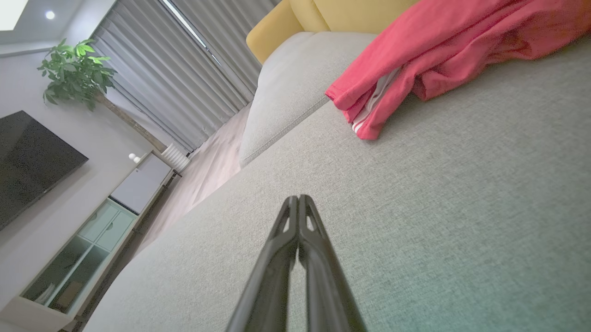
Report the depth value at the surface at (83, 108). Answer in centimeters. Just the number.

270.9

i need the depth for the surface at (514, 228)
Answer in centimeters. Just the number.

11.9

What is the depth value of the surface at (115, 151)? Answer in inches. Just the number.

109.6

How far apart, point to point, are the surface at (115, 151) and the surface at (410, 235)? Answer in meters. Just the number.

3.541

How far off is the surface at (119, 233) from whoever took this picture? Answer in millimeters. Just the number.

1994

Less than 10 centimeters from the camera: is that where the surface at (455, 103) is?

Nope

